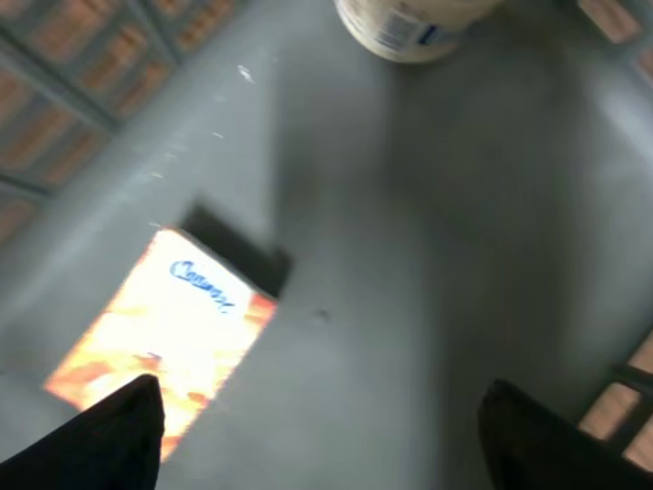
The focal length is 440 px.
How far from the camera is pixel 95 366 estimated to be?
177 mm

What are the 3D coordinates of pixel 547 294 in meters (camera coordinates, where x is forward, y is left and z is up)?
(0.216, -0.108, -0.024)

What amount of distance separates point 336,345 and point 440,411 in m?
0.060

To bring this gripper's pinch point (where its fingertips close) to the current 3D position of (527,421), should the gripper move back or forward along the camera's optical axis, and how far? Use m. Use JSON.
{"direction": "back", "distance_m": 0.019}

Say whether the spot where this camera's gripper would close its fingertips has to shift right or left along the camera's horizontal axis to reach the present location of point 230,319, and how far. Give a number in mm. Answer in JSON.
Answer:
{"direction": "left", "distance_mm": 38}

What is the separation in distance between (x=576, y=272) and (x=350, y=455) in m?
0.141

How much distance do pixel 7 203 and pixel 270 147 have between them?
10.3 cm

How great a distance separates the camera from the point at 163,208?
0.633 feet

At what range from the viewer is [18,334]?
187 millimetres

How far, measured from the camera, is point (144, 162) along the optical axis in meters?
0.190

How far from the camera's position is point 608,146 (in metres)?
0.219

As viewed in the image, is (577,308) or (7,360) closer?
(7,360)

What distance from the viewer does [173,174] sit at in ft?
0.633

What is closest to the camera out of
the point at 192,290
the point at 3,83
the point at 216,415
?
the point at 3,83

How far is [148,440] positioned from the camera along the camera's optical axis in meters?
0.091

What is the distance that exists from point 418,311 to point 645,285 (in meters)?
0.114

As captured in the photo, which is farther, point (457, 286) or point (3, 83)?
point (457, 286)

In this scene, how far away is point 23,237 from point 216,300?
84 millimetres

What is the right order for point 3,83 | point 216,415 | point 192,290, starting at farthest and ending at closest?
point 216,415 → point 192,290 → point 3,83

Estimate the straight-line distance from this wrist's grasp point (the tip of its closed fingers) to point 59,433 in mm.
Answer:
49

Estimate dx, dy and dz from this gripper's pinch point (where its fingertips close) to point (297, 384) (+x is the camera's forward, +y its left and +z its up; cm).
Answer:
(10.7, 1.2, -3.0)

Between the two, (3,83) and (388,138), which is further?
(388,138)

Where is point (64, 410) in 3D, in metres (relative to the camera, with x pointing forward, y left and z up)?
(0.190, 0.114, -0.072)

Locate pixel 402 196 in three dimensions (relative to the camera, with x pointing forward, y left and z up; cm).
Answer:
(20.6, -3.5, 2.2)

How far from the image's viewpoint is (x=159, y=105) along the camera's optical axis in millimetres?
186

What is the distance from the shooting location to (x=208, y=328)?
0.179m

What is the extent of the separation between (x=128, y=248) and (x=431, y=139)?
14.6 centimetres
